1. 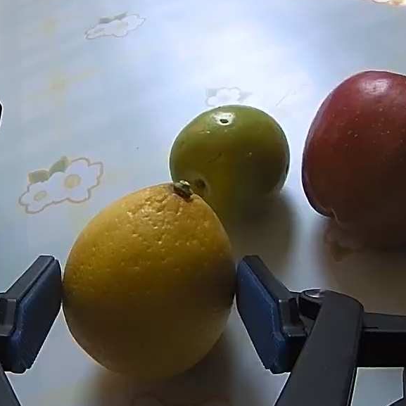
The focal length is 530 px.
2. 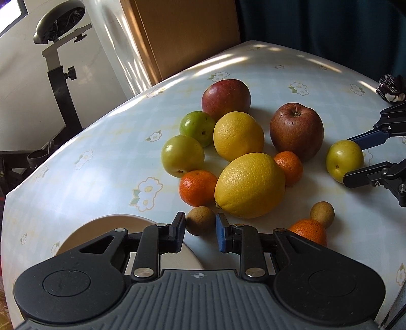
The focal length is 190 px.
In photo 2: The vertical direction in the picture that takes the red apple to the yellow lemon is down.
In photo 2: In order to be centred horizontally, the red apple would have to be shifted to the left.
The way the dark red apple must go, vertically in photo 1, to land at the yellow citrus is down.
